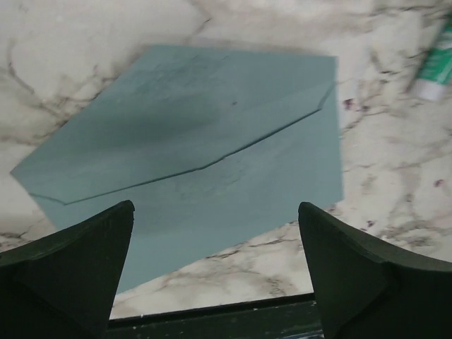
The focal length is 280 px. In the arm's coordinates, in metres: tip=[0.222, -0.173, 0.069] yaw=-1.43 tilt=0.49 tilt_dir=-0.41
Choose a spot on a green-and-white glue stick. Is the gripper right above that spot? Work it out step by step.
Green-and-white glue stick: pixel (435, 72)
Where the gripper would land: (197, 165)
Offset right in the picture ≈ 0.171 m
Offset up in the picture ≈ 0.061 m
Picture right, in the arm's axes = (cos(yaw), sin(yaw)) = (cos(-1.43), sin(-1.43)) = (0.140, -0.990)
Picture up, in the arm's axes = (-sin(yaw), cos(yaw)) = (0.990, 0.140)
Move = offset right × picture right + offset up × picture up = 0.171 × (0.140, -0.990) + 0.061 × (0.990, 0.140) = (0.084, -0.161) m
Goal = tip + move = (0.222, -0.173) + (0.084, -0.161) = (0.306, -0.334) m
Distance to move = √(0.084² + (-0.161)²) = 0.182 m
Lined up (within 0.02 m)? 0.182 ≥ 0.02, so no
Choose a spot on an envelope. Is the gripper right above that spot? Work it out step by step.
Envelope: pixel (215, 138)
Where the gripper would land: (197, 165)
Offset right in the picture ≈ 0.014 m
Offset up in the picture ≈ 0.019 m
Picture right, in the arm's axes = (cos(yaw), sin(yaw)) = (cos(-1.43), sin(-1.43)) = (0.140, -0.990)
Picture up, in the arm's axes = (-sin(yaw), cos(yaw)) = (0.990, 0.140)
Move = offset right × picture right + offset up × picture up = 0.014 × (0.140, -0.990) + 0.019 × (0.990, 0.140) = (0.021, -0.011) m
Goal = tip + move = (0.222, -0.173) + (0.021, -0.011) = (0.243, -0.184) m
Distance to move = √(0.021² + (-0.011)²) = 0.024 m
Lined up (within 0.02 m)? 0.024 ≥ 0.02, so no
